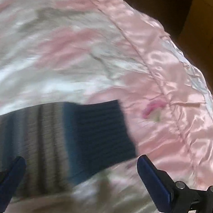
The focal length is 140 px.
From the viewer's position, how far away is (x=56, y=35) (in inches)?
11.88

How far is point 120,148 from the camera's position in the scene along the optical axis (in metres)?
0.181

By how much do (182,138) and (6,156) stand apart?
0.908 ft

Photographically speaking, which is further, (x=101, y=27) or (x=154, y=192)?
(x=101, y=27)

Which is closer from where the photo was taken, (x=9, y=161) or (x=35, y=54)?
(x=9, y=161)

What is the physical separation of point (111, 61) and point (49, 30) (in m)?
0.207

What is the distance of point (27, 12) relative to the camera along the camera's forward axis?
0.398 meters

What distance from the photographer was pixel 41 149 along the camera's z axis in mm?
172

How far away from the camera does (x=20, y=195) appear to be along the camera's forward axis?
5.45 inches

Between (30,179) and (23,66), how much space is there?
22.9 cm

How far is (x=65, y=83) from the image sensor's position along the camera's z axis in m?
0.228

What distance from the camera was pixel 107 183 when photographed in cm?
16.1

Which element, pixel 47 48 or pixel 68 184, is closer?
pixel 68 184

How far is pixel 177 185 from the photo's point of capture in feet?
0.232

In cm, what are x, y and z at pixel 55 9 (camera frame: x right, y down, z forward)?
(-16.2, -35.2, 38.4)

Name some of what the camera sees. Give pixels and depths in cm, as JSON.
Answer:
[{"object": "dark blue cuff", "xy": [104, 132], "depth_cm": 18.9}]

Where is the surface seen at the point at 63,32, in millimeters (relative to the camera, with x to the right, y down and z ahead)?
(-99, -190, 308)

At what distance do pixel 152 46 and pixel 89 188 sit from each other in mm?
301
